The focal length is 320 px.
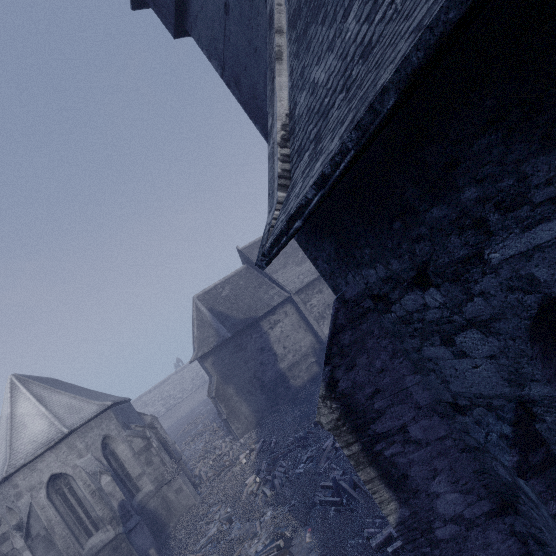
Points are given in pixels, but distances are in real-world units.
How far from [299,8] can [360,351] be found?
471 centimetres

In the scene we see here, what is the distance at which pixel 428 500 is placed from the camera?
13.3 feet

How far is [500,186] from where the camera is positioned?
223cm

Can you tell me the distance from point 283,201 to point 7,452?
63.2 feet

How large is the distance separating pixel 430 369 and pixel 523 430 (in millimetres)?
976

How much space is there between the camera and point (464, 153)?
2309 millimetres

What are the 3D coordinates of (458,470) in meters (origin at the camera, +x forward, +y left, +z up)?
(3.94, -2.26, -2.42)

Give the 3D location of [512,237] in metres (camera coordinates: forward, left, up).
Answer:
(2.33, -1.68, 0.28)

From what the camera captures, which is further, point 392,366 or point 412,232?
point 392,366

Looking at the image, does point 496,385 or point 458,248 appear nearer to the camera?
point 458,248

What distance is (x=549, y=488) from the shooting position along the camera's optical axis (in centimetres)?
291

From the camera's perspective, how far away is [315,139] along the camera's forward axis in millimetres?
3589

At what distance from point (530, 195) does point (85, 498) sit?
20211 millimetres

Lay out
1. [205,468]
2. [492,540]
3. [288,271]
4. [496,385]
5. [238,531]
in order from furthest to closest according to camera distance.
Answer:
[288,271]
[205,468]
[238,531]
[492,540]
[496,385]

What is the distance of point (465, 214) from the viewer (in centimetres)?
251

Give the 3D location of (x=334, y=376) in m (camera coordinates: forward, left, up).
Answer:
(4.19, -0.75, -1.31)

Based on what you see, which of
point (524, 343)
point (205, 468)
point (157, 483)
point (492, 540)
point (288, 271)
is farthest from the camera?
point (288, 271)

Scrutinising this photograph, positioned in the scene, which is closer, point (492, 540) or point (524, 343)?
point (524, 343)

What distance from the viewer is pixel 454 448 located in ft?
12.9

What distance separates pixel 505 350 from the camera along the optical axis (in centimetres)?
282

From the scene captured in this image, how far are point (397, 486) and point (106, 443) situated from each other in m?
18.0

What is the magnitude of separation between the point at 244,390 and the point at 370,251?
23186 mm

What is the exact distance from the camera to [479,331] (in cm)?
293
